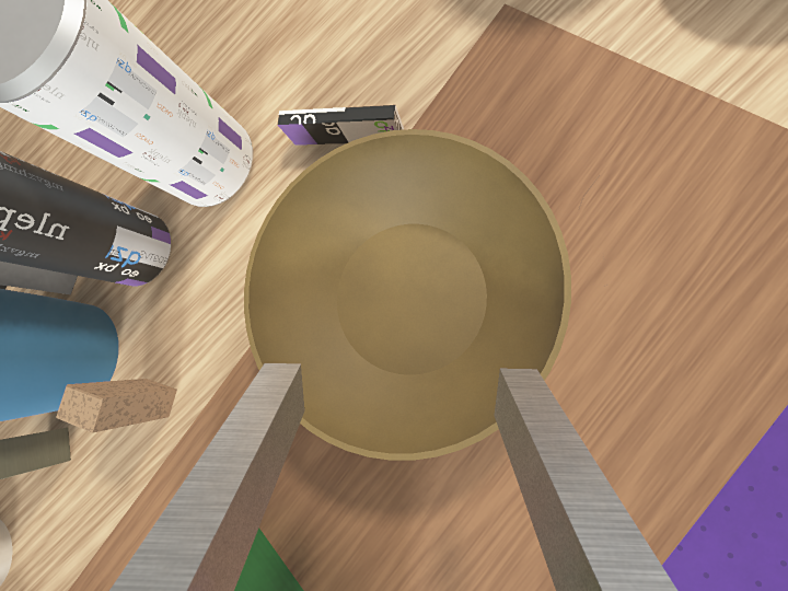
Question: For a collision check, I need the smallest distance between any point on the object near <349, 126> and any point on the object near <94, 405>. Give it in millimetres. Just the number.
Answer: 181

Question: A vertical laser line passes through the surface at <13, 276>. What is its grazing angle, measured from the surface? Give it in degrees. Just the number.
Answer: 0

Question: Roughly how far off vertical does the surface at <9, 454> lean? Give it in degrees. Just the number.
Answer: 0

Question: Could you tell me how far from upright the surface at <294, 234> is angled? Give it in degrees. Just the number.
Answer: 33

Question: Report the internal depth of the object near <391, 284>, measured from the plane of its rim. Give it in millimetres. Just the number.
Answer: 42

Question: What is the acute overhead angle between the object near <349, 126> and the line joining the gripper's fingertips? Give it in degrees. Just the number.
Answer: 5

